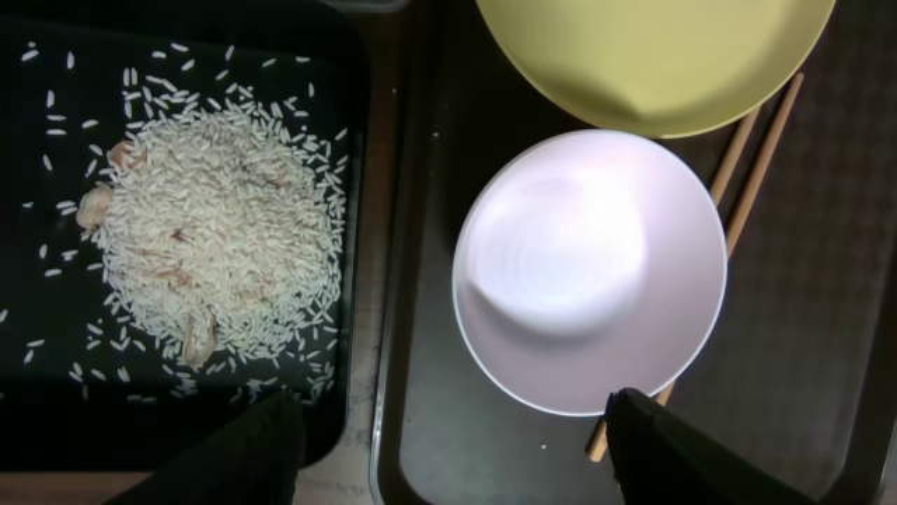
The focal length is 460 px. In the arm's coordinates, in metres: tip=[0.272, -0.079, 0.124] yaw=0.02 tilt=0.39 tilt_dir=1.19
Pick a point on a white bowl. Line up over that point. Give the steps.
White bowl: at (590, 267)
Going straight down, the gripper lands at: (407, 294)
Offset right in the picture ≈ 0.093 m
Offset up in the picture ≈ 0.013 m
Picture right, in the arm's axes = (cos(yaw), sin(yaw)) = (cos(0.02), sin(0.02)) = (1.000, 0.020)
Picture up, in the arm's axes = (-sin(yaw), cos(yaw)) = (-0.020, 1.000)
Move = offset right × picture right + offset up × picture up = 0.093 × (1.000, 0.020) + 0.013 × (-0.020, 1.000) = (0.093, 0.015) m
Target = tip + move = (0.272, -0.079) + (0.093, 0.015) = (0.365, -0.064) m
Distance to move = √(0.093² + 0.015²) = 0.094 m
Lined up already (within 0.02 m)? 0.094 ≥ 0.02, so no
